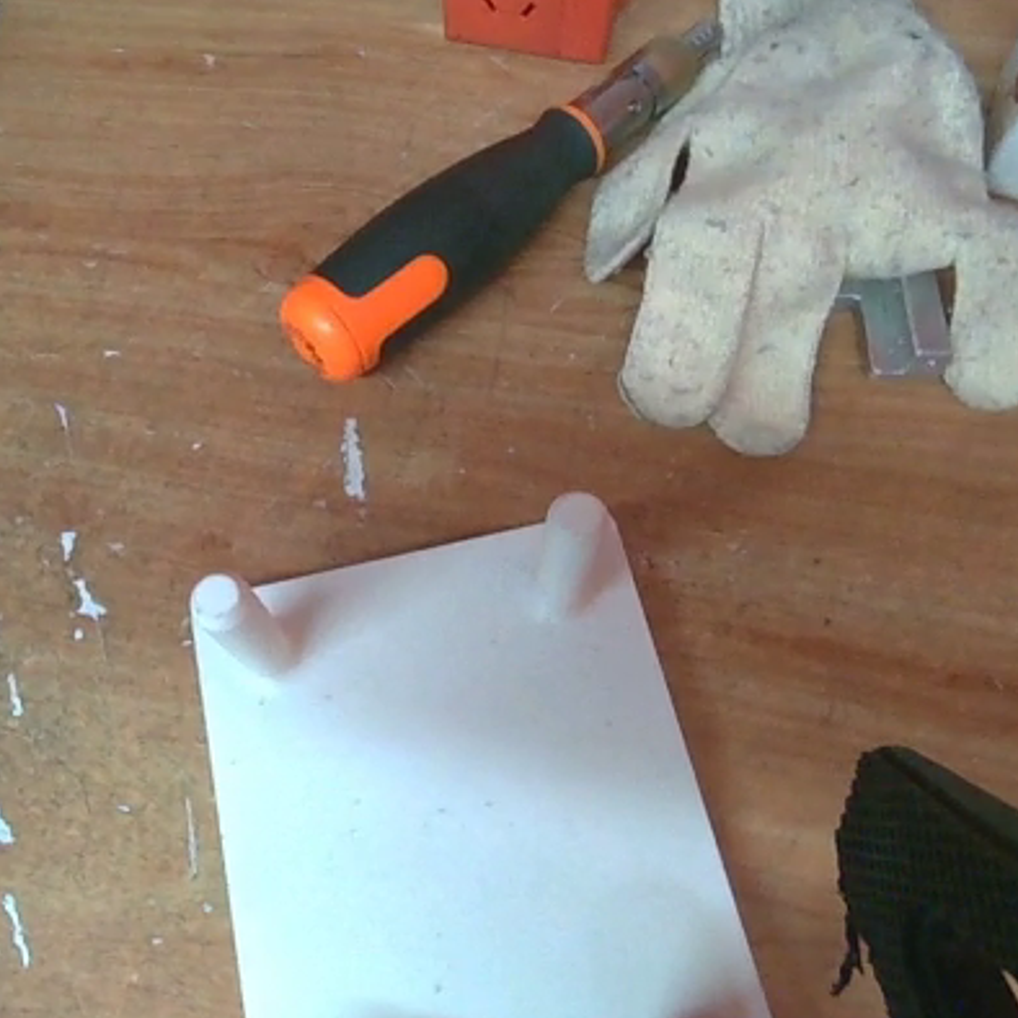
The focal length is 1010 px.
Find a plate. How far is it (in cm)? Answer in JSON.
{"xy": [463, 820], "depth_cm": 25.0}
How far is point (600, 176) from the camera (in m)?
0.34
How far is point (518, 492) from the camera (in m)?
0.30
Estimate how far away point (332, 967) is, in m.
0.24
